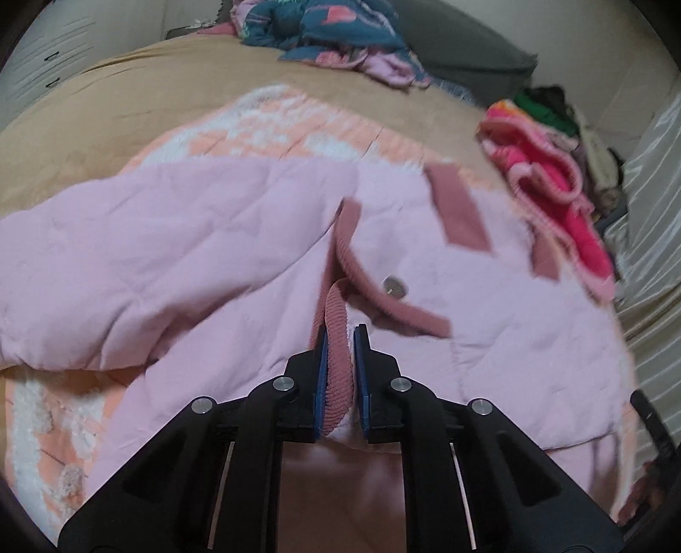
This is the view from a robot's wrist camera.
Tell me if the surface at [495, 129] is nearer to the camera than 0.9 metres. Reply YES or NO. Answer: YES
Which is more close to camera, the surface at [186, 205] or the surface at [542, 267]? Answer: surface at [186, 205]
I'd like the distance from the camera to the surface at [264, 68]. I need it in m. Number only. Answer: 0.494
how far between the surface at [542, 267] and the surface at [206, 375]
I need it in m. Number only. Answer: 0.354
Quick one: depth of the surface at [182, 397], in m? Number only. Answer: 0.093
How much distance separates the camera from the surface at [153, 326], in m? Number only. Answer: 0.096
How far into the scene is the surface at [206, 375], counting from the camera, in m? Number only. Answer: 0.103
